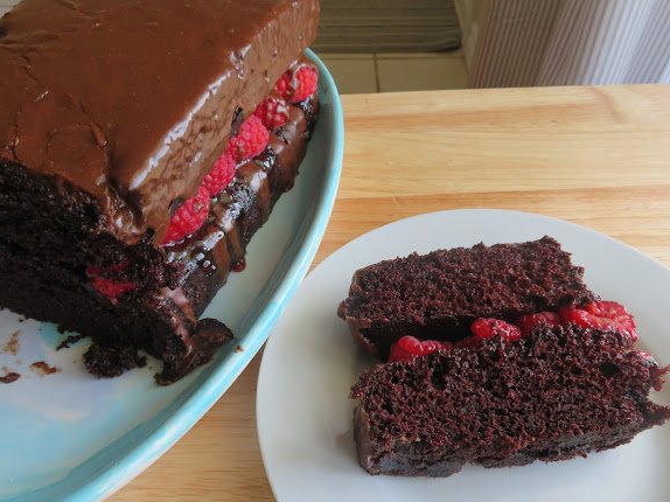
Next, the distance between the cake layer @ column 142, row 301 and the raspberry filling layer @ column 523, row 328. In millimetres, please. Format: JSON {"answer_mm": 153}
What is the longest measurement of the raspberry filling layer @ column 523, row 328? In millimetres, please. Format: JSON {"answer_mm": 96}
